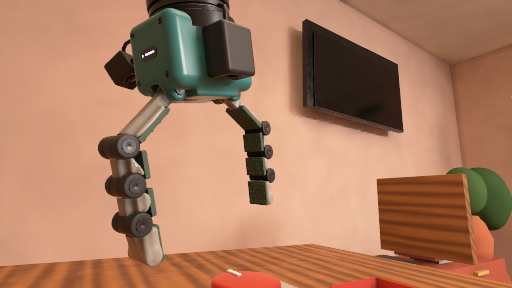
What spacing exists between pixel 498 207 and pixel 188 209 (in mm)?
2690

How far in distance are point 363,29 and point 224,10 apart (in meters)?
3.064

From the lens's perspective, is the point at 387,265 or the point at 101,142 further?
the point at 387,265

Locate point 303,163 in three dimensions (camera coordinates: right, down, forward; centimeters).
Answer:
(36.1, 14.8, 208.8)

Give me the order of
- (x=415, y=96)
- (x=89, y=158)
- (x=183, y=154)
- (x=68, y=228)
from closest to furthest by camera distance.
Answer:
1. (x=68, y=228)
2. (x=89, y=158)
3. (x=183, y=154)
4. (x=415, y=96)

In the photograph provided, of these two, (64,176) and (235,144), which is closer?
(64,176)

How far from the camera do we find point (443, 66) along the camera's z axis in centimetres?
374.2

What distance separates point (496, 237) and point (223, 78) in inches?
166.91

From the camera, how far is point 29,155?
122.1 cm

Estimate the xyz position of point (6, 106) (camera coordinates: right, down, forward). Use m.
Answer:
(-1.096, -0.165, 1.206)

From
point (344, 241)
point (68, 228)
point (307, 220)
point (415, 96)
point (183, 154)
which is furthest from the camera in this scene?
point (415, 96)

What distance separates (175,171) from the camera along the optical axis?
5.109 ft

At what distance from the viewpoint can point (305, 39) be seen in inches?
83.77

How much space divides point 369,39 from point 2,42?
2904 millimetres

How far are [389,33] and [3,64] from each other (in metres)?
3.356

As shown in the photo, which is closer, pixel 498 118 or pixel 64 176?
pixel 64 176

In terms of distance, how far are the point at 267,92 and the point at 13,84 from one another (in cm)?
141.2

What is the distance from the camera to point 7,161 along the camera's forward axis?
1.178 metres

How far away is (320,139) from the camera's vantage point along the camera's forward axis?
7.313 feet

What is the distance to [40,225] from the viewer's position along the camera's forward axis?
1.203 meters

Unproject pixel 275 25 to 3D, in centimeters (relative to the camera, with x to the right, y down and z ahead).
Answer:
(15.4, -93.4, 216.3)

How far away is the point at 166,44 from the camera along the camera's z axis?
0.576 ft

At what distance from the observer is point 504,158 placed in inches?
126.42
